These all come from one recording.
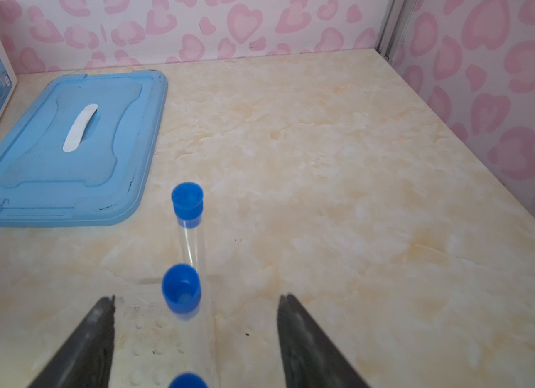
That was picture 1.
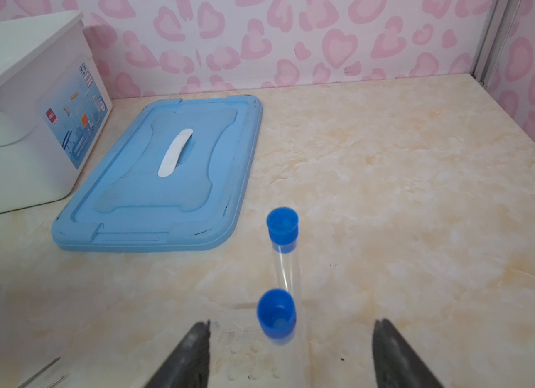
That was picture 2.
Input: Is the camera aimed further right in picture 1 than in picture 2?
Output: yes
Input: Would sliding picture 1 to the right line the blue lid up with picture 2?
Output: yes
